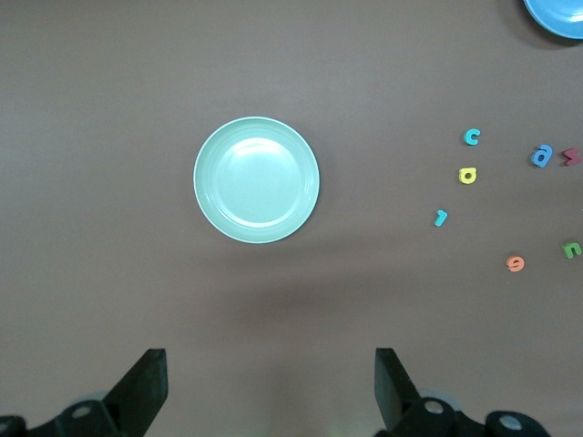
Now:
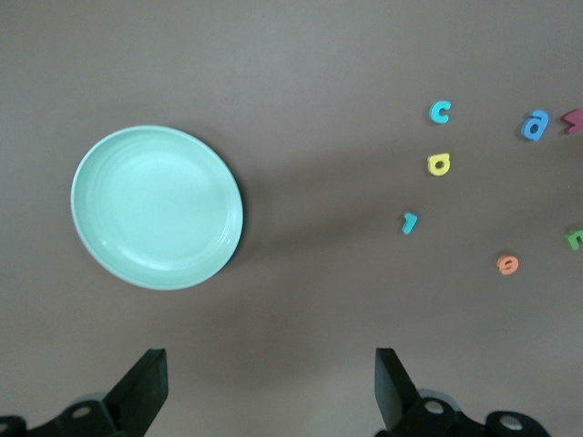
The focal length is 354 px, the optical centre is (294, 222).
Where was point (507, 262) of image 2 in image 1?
[515, 261]
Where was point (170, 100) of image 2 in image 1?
[279, 103]
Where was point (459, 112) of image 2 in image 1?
[486, 138]
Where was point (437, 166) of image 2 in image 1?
[466, 176]
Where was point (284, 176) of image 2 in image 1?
[351, 169]
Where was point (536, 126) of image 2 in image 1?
[542, 156]
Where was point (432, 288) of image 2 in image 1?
[453, 274]
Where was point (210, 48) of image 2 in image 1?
[314, 71]
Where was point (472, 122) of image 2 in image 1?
[495, 147]
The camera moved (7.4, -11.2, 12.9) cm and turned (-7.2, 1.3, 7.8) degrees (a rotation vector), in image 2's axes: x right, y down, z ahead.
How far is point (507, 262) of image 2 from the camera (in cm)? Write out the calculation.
In image 1: (515, 261)
Lens distortion: small
Without the rotation = (515, 261) rotated by (7.2, -1.3, -7.8) degrees = (504, 187)
Parallax in y = 187 - 262 = -75 px
Pixels from centre = 187 - 222 = -35 px
Depth = (focal length × move down - pixels from centre × move ahead) / parallax = (354 × (-11.2) - (-35) × 12.9) / (-75) = (-3964.8 - (-451.5)) / (-75) = -3513.3 / (-75) = 46.8 cm
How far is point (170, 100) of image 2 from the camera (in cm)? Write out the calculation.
In image 1: (279, 103)
Lens distortion: small
Without the rotation = (279, 103) rotated by (7.2, -1.3, -7.8) degrees = (250, 55)
Parallax in x = 250 - 170 = 80 px
Pixels from centre = 250 - 294 = -44 px
Depth = (focal length × move right - pixels from centre × move ahead) / parallax = (354 × 7.4 - (-44) × 12.9) / 80 = (2619.6 - (-567.6)) / 80 = 3187.2 / 80 = 39.8 cm
